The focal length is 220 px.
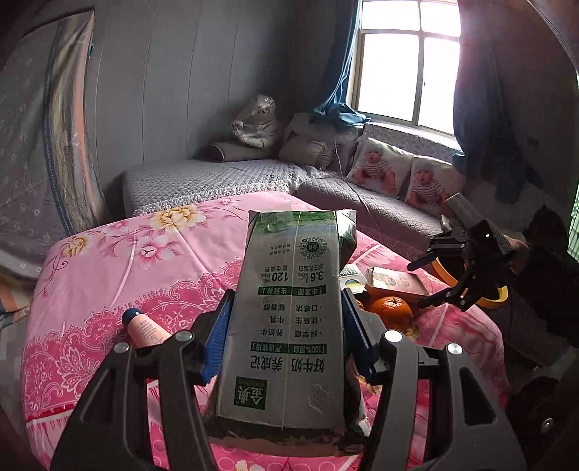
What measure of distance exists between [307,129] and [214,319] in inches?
81.51

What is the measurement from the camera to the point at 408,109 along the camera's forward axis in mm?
1660

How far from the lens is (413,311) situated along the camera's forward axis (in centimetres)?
28.1

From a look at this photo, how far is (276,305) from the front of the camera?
0.328 ft

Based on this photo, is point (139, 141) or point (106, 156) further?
point (139, 141)

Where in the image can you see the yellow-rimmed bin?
(492,290)

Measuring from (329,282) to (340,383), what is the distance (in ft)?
0.16

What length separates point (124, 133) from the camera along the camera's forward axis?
1212mm

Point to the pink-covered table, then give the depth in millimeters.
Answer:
(109, 275), 276 millimeters

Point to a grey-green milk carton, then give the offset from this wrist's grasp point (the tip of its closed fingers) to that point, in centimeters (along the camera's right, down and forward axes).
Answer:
[290, 319], offset (0.0, 0.3, -3.6)

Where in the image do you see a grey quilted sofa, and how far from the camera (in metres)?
(380, 207), 1.050 metres

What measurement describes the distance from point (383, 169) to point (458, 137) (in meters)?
0.62

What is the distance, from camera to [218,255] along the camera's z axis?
37.4 centimetres

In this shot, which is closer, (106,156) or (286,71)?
(106,156)

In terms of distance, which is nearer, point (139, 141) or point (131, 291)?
point (131, 291)

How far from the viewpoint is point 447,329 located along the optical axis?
0.795 ft

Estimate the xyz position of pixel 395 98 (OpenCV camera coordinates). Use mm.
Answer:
(1042, -1343, 1704)

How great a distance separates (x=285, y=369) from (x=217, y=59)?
2190 millimetres

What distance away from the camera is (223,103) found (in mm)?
1710

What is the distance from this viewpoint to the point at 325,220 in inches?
5.34

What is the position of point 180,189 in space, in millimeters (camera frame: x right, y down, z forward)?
(-539, -227, 985)
